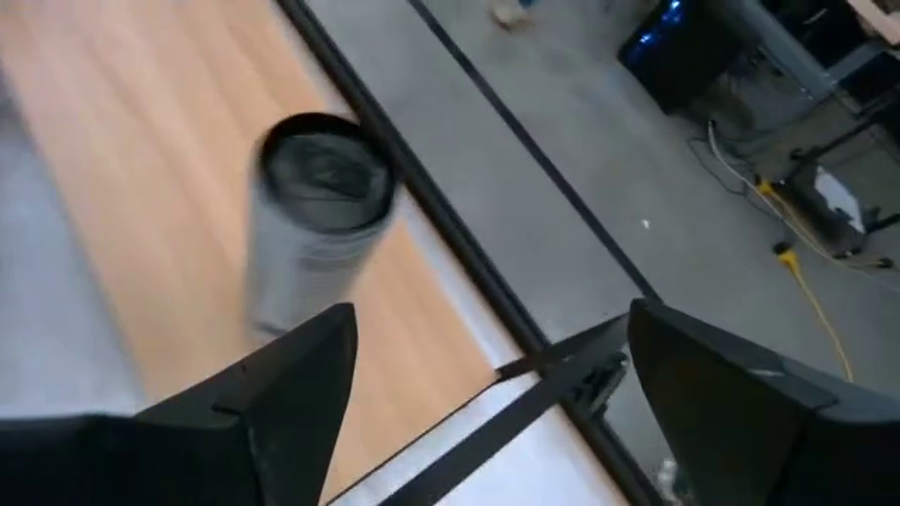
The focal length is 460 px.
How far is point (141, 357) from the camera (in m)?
0.251
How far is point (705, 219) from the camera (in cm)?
218.5
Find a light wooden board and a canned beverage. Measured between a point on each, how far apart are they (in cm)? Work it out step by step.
Light wooden board: pixel (158, 82), depth: about 33.3 cm
Canned beverage: pixel (324, 180), depth: about 17.0 cm
Difference across the image: about 19.4 cm
Depth difference = 33.3 - 17.0 = 16.3 cm
Distance = sqrt(difference across the image^2 + depth difference^2) = sqrt(19.4^2 + 16.3^2) = 25.3 cm
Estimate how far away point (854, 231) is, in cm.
248.7
